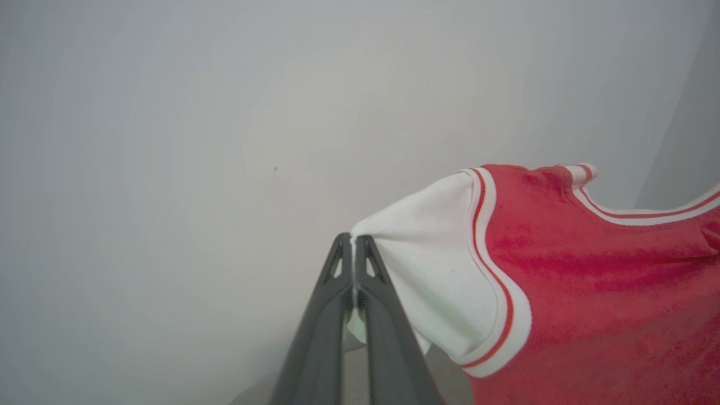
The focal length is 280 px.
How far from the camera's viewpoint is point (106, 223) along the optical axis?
15.59 inches

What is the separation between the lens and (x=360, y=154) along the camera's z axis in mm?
419

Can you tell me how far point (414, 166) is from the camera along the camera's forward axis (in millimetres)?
442

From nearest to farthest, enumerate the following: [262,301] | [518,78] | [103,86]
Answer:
[103,86]
[518,78]
[262,301]

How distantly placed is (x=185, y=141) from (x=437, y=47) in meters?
0.36

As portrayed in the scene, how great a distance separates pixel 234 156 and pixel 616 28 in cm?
61.6

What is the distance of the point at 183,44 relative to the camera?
0.32 m

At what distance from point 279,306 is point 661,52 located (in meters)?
0.79

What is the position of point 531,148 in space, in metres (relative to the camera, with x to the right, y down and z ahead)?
(0.290, -0.076, 0.456)

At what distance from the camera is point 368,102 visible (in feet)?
1.26

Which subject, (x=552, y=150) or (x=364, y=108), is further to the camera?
(x=552, y=150)

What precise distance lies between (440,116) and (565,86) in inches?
8.03

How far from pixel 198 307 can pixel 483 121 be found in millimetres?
557

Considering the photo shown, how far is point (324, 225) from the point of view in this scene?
0.47 m

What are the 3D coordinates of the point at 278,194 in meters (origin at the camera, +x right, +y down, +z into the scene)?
(-0.124, 0.002, 0.429)

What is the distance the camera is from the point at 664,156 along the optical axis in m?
0.50

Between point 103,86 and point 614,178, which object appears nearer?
point 103,86

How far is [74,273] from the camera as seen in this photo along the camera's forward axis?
1.284ft

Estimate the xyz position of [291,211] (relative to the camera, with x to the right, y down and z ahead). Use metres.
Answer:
(-0.107, 0.029, 0.445)

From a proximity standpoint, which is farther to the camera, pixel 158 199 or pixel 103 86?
pixel 158 199

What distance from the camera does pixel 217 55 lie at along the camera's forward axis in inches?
13.04

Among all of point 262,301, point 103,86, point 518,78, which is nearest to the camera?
point 103,86

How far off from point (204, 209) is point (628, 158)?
74.8 cm
